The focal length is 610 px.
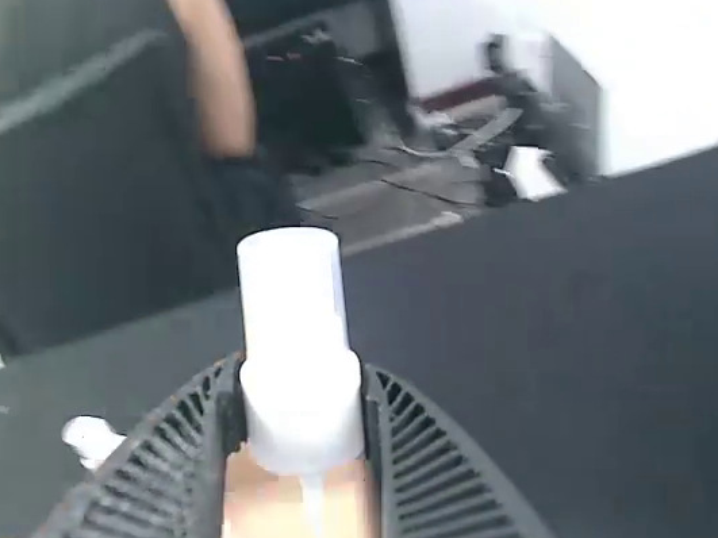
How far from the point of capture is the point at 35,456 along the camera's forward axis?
1.670ft

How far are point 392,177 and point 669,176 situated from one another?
4.078 feet

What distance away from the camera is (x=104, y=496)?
0.09 metres

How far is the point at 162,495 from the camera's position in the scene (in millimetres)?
89

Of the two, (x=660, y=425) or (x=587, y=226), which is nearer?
(x=660, y=425)

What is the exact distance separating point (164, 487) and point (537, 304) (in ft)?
1.26

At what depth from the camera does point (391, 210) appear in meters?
1.62

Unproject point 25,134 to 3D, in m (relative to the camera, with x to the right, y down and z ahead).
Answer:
(-0.360, -0.145, 0.655)

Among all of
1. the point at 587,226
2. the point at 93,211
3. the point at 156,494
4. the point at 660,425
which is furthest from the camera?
the point at 93,211

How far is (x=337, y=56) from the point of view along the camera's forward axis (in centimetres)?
162.0

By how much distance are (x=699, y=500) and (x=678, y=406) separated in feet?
0.18

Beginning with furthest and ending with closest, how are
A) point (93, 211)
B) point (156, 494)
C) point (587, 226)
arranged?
point (93, 211) > point (587, 226) > point (156, 494)

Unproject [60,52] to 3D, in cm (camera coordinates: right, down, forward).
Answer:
(-33.1, -24.1, 67.6)

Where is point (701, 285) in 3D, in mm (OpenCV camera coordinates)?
(223, 11, 412)

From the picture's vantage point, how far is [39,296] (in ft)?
2.57

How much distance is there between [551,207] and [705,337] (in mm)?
148

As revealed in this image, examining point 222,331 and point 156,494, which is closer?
point 156,494

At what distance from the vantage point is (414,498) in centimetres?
9.1

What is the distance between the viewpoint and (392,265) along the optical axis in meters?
0.51

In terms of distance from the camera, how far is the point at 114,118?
704 millimetres

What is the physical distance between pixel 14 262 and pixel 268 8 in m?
1.02

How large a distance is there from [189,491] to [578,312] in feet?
1.25
